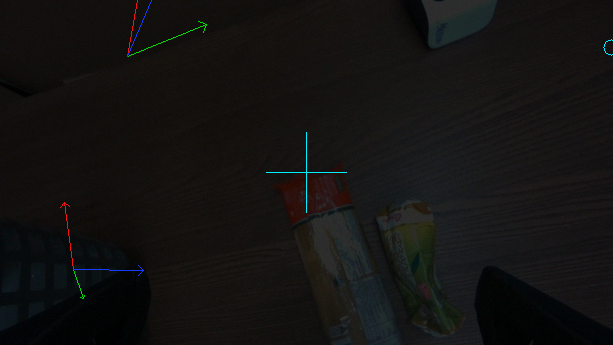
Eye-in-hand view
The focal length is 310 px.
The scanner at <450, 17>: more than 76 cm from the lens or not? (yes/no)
no
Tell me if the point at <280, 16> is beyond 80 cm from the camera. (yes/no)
no
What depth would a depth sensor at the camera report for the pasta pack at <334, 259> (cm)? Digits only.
35.0
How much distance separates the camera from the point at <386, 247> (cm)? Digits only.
34.9
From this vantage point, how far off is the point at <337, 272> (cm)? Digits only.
34.6
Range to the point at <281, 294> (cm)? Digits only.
39.2
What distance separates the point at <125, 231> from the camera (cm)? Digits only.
47.1
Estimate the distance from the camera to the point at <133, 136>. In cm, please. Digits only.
51.9
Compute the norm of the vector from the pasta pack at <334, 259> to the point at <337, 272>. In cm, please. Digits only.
1.5
